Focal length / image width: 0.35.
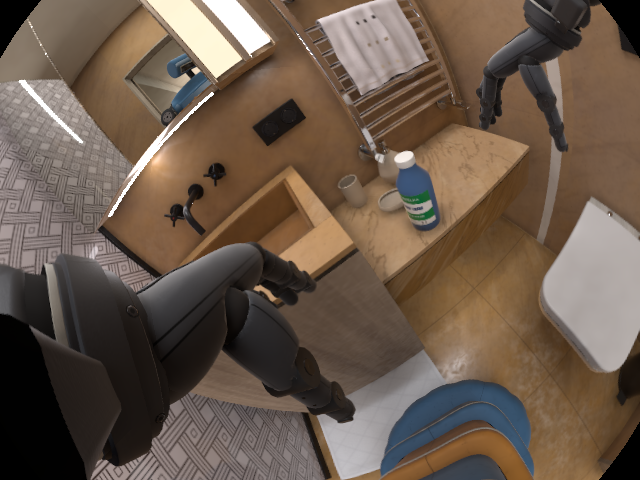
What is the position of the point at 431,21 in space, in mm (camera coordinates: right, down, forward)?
(460, -901, 507)

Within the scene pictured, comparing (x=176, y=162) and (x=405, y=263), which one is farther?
(x=176, y=162)

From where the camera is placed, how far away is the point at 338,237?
0.355 m

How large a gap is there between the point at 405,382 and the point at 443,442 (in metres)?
0.648

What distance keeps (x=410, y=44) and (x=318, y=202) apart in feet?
2.100

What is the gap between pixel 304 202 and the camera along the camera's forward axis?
0.493 metres

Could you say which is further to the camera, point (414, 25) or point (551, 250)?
point (551, 250)

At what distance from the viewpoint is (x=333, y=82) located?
529mm

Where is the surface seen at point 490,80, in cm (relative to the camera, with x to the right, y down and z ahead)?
(19.9, -18.6, 15.5)

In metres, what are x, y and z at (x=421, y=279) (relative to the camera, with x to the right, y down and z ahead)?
(0.307, 0.119, 0.615)

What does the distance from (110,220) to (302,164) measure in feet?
2.561

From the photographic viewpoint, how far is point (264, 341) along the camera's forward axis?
0.258 ft

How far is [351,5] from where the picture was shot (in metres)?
0.446

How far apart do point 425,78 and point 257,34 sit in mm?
575

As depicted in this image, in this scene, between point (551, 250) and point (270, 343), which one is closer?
point (270, 343)

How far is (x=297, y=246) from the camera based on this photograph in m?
0.401

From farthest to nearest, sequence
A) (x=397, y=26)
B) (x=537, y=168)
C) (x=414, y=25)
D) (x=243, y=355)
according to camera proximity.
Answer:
(x=537, y=168)
(x=414, y=25)
(x=397, y=26)
(x=243, y=355)

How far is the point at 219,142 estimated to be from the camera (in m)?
0.607

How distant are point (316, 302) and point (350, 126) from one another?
2.033 feet

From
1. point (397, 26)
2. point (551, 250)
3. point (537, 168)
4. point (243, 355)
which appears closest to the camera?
point (243, 355)

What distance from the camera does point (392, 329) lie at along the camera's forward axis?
539 mm

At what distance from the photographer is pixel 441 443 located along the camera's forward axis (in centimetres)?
24.4

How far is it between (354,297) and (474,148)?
0.718 metres
